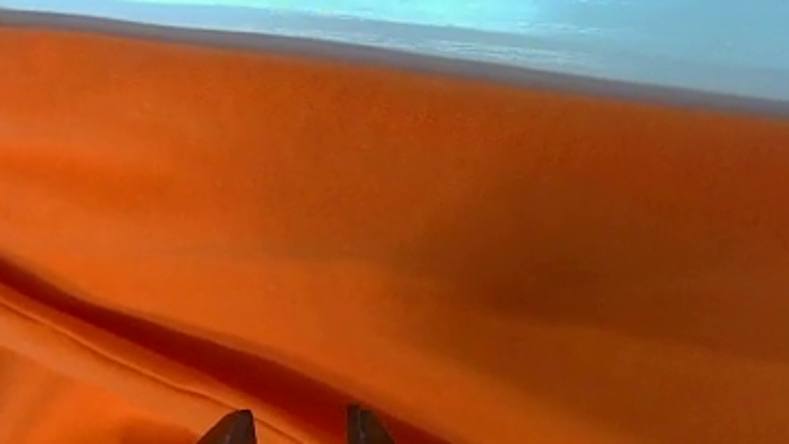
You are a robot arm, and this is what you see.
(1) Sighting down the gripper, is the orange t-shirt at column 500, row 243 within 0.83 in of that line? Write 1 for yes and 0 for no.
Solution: 0
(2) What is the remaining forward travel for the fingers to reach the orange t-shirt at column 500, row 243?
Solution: roughly 2.9 cm
